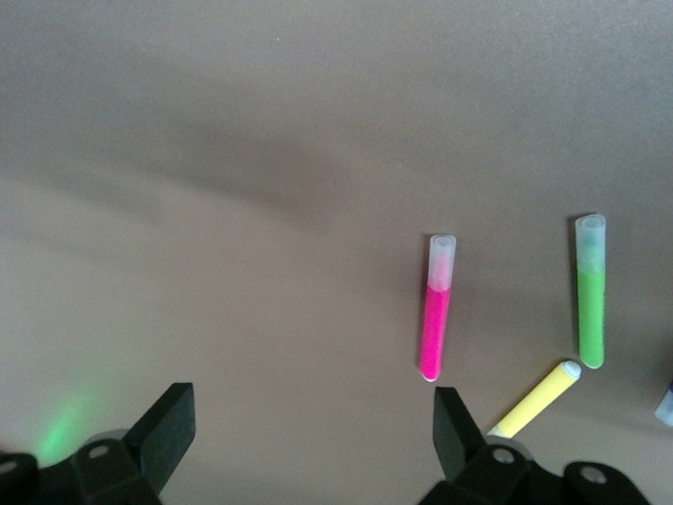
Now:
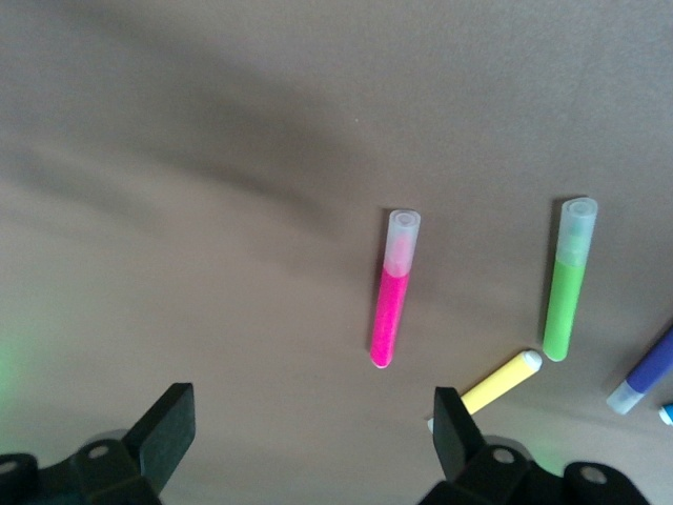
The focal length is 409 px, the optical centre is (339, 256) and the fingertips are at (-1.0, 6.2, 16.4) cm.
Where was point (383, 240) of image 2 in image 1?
[426, 261]
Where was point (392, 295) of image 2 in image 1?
[436, 310]
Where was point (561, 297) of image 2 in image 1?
[588, 305]
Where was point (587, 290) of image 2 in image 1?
[611, 296]
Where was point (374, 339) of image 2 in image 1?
[423, 354]
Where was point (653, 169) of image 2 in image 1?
[649, 187]
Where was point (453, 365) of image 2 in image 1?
[499, 378]
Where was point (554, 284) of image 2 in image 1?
[580, 293]
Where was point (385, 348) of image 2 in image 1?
[433, 362]
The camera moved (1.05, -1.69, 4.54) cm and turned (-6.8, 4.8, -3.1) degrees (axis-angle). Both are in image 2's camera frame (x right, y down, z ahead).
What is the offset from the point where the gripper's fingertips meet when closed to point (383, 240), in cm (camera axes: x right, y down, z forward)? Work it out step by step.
Match in image 1: (426, 261)
Lens distortion: small
With the camera's turn undone = (426, 261) rotated by (6.8, -4.8, 3.1) degrees = (392, 216)
Shift in y = 216 - 240 = -24 px
Pixels from centre = 216 - 256 = -40 px
Depth = (focal length * move down - pixels from centre * move ahead) / shift = (409 * (-1.69) - (-40) * 4.54) / (-24) = (-691.21 - (-181.6)) / (-24) = -509.61 / (-24) = 21.2 cm
Right of the camera = (x - centre x) * depth / focal length = (383 - 339) * 21.2 / 409 = 2.3 cm
Down from the camera = (y - centre y) * depth / focal length = (240 - 256) * 21.2 / 409 = -0.8 cm
From the fingertips = (right, down, depth) - fingertips = (2.3, -0.8, 21.2) - (-1.0, 6.2, 16.4) = (3.3, -7.0, 4.8) cm
If I closed now, would that point be between the fingertips? no
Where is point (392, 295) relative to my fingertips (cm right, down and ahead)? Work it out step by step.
Match in image 1: (436, 310)
Lens distortion: small
With the camera's turn undone = (436, 310) rotated by (6.8, -4.8, 3.1) degrees = (398, 265)
Shift in y = 265 - 295 = -30 px
Pixels from centre = 265 - 256 = 9 px
Depth = (focal length * move down - pixels from centre * move ahead) / shift = (409 * (-1.69) - 9 * 4.54) / (-30) = (-691.21 - 40.86) / (-30) = -732.07 / (-30) = 24.4 cm
Right of the camera = (x - centre x) * depth / focal length = (392 - 339) * 24.4 / 409 = 3.2 cm
Down from the camera = (y - centre y) * depth / focal length = (295 - 256) * 24.4 / 409 = 2.3 cm
From the fingertips = (right, down, depth) - fingertips = (3.2, 2.3, 24.4) - (-1.0, 6.2, 16.4) = (4.2, -3.9, 8.0) cm
If I closed now, would that point be between the fingertips? no
